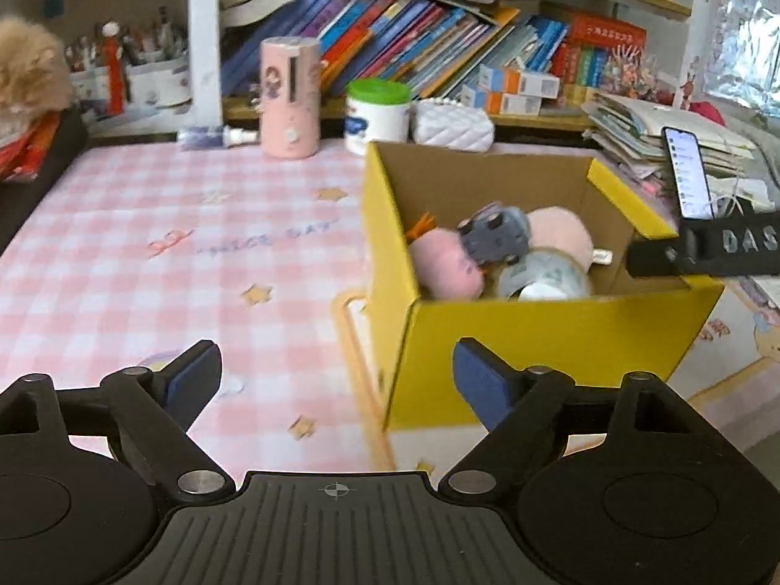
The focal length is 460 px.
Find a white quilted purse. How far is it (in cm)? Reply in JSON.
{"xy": [455, 124], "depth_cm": 67.8}
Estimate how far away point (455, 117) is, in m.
0.685
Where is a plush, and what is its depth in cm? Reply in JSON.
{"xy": [446, 270], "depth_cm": 38.4}
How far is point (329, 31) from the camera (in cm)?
71.8
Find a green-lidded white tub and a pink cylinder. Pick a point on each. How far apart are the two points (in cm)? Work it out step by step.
Green-lidded white tub: at (377, 118), depth ≈ 62.5 cm
Pink cylinder: at (289, 99), depth ≈ 60.0 cm
Difference across the image ≈ 12.2 cm
Depth difference = 62.5 − 60.0 = 2.5 cm
Total distance = √(difference across the image² + depth difference²) = √(12.2² + 2.5²) = 12.5 cm
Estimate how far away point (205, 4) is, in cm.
58.5
